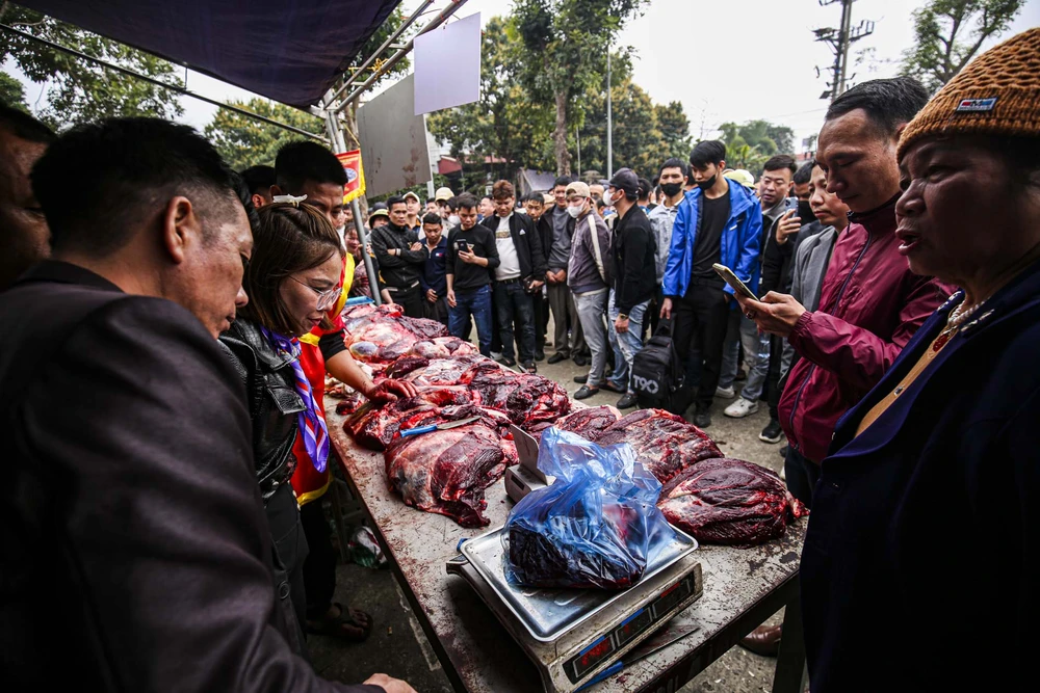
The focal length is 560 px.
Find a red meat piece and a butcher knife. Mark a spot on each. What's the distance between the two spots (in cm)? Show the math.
Red meat piece: pixel (729, 503), depth ≈ 129.1 cm
Butcher knife: pixel (438, 427), depth ≈ 178.8 cm
Gap across the image ≈ 75.6 cm
Depth gap = 178.8 - 129.1 = 49.7 cm
Total distance = √(gap across the image² + depth gap²) = √(75.6² + 49.7²) = 90.5 cm
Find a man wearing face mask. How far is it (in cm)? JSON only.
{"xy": [694, 258], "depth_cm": 301.1}
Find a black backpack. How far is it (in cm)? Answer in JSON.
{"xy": [660, 374], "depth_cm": 290.2}
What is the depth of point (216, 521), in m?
0.656
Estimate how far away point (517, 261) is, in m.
4.279
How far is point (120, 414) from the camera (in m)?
0.624
